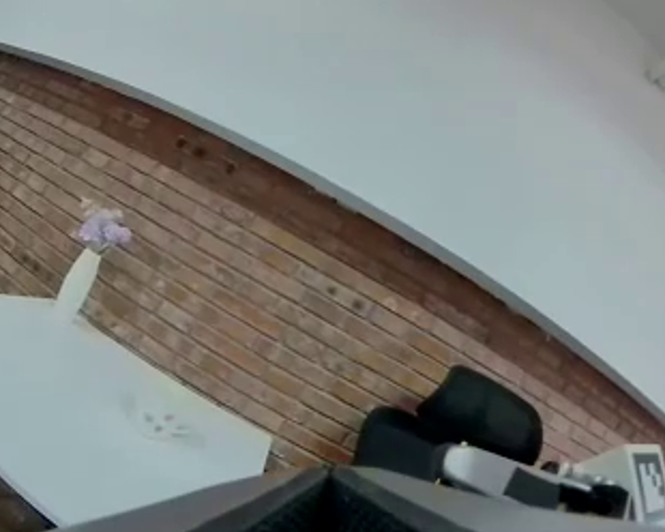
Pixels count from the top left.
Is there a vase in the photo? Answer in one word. Yes
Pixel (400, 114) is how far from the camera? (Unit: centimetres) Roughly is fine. about 91cm
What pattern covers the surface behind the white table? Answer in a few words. Rows of reddish-brown bricks
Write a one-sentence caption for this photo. A tilted view of a room shows flowers in a pale vase on a white table, with a black chair near a brick wall.
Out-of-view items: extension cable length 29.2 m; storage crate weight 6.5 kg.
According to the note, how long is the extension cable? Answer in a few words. 29.2 m
